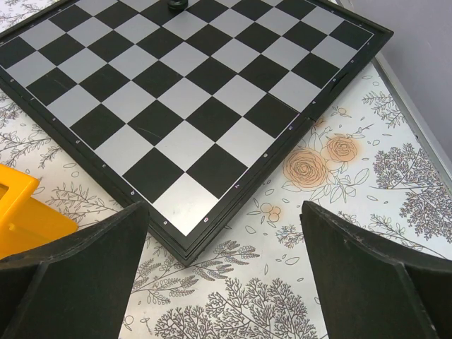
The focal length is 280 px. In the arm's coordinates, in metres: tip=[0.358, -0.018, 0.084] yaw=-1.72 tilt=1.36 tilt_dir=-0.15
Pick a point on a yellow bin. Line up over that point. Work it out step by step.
Yellow bin: at (30, 224)
Where the gripper would land: (225, 242)
Offset right in the picture ≈ -0.116 m
Offset up in the picture ≈ -0.002 m
Picture right, in the arm's axes = (cos(yaw), sin(yaw)) = (cos(-1.72), sin(-1.72)) = (-0.149, -0.989)
Picture up, in the arm's axes = (-sin(yaw), cos(yaw)) = (0.989, -0.149)
Move = offset right * picture right + offset up * picture up = -0.116 * (-0.149, -0.989) + (-0.002) * (0.989, -0.149) = (0.015, 0.115) m
Goal = tip + move = (0.358, -0.018) + (0.015, 0.115) = (0.373, 0.097) m
Distance to move = sqrt(0.015^2 + 0.115^2) = 0.116 m
Already lined up (within 0.02 m)? 0.116 >= 0.02, so no
